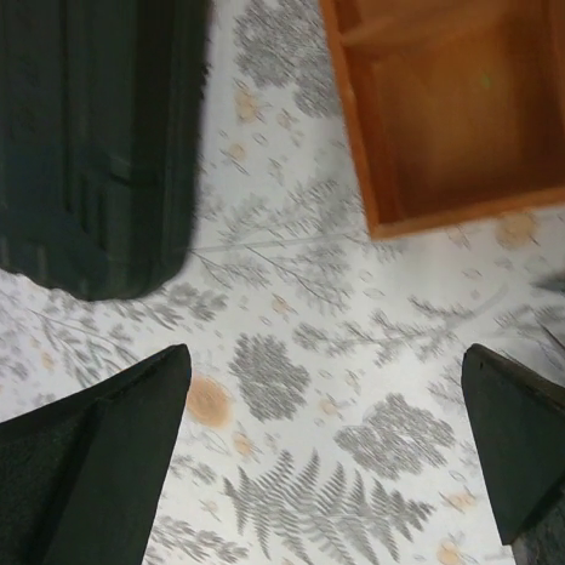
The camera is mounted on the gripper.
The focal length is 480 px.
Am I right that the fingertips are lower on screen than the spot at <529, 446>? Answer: no
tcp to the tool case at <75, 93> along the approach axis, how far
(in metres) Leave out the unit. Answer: 0.146
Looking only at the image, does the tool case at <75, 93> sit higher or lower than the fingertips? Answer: higher
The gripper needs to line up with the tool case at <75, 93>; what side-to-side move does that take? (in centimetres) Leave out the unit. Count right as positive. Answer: -12.5
